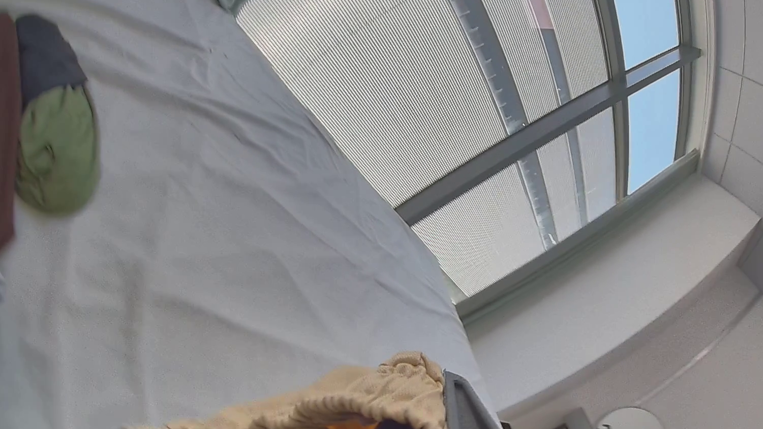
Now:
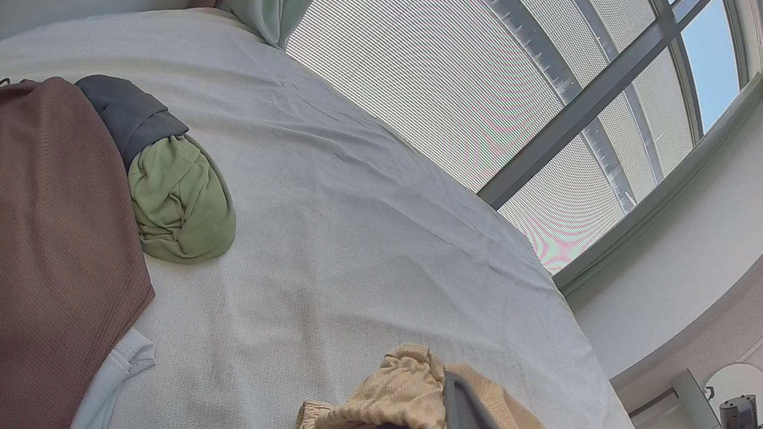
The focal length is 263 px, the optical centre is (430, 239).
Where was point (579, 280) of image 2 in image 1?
[483, 310]
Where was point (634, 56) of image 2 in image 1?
[578, 107]
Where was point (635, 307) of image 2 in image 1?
[534, 343]
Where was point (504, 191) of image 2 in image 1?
[423, 208]
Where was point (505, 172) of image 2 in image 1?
[427, 191]
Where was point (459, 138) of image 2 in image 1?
[388, 148]
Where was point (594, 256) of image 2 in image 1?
[502, 288]
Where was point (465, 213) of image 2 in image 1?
[369, 223]
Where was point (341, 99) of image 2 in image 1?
[274, 80]
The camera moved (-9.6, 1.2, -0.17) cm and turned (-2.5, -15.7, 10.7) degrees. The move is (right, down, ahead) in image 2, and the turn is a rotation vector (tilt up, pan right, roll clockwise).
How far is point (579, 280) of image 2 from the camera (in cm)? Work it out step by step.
In image 1: (483, 310)
Lens distortion: too large to triangulate
Estimated depth ≈ 184.6 cm
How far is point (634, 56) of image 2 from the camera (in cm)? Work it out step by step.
In image 1: (578, 107)
Lens distortion: too large to triangulate
Estimated depth ≈ 104.2 cm
